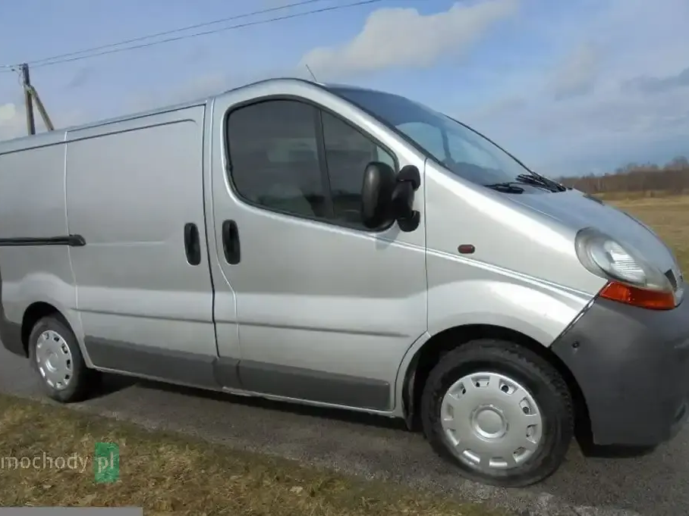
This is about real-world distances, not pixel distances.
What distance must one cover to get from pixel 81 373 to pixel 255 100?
2.72 metres

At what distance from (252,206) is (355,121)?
2.73 feet

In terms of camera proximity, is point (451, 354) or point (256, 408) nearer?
point (451, 354)

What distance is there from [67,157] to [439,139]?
9.53ft

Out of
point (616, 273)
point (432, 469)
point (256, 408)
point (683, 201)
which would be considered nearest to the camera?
point (616, 273)

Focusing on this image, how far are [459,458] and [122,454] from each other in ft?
6.68

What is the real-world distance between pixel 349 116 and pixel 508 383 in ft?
5.48

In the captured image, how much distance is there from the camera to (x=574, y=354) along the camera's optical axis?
3.08 meters

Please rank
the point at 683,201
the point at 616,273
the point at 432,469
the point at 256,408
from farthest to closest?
the point at 683,201, the point at 256,408, the point at 432,469, the point at 616,273

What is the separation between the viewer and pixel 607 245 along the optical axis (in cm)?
311

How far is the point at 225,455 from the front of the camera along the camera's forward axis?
3873 mm

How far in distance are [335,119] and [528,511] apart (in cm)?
227

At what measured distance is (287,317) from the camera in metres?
3.88

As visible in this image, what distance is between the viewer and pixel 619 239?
3223 millimetres

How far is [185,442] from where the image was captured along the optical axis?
4129mm

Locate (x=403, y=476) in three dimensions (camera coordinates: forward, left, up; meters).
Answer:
(3.56, -0.32, -1.19)

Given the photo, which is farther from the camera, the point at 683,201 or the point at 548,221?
the point at 683,201

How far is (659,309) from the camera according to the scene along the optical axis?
3.08 metres

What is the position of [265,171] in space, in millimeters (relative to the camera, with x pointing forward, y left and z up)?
(3950, 483, 526)

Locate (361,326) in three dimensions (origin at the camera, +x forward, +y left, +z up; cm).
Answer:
(363, -9, -38)

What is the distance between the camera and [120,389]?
5.62 metres

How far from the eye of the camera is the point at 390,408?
3.65m
